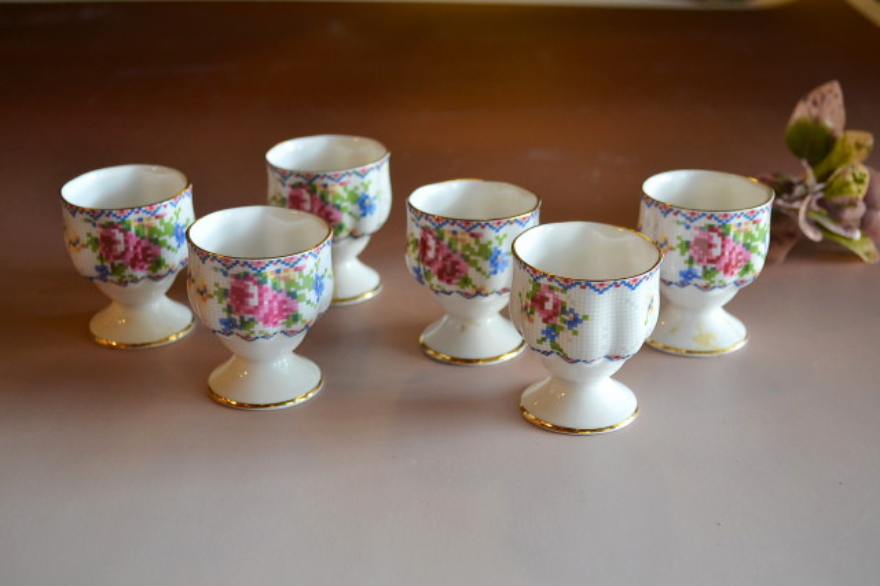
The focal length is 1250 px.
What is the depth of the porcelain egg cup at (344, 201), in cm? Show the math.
Edge pixels: (334, 134), (336, 305)
Real span ≈ 7.5 cm
Apparent span = √((336 - 334)² + (305 - 134)²) = 171 px
Depth = focal length × real span / apparent span = 1250 × 7.5 / 171 = 54.8 cm
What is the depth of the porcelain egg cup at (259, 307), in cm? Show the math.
Edge pixels: (259, 205), (259, 409)
Real span ≈ 7.6 cm
Apparent span = 409 - 205 = 204 px
Depth = focal length × real span / apparent span = 1250 × 7.6 / 204 = 46.6 cm
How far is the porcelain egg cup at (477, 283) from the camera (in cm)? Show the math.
Edge pixels: (473, 179), (473, 364)
Real span ≈ 7.4 cm
Apparent span = 364 - 179 = 185 px
Depth = focal length × real span / apparent span = 1250 × 7.4 / 185 = 50.0 cm
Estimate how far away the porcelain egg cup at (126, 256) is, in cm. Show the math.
Edge pixels: (126, 164), (126, 348)
Real span ≈ 7.5 cm
Apparent span = 348 - 164 = 184 px
Depth = focal length × real span / apparent span = 1250 × 7.5 / 184 = 51.0 cm
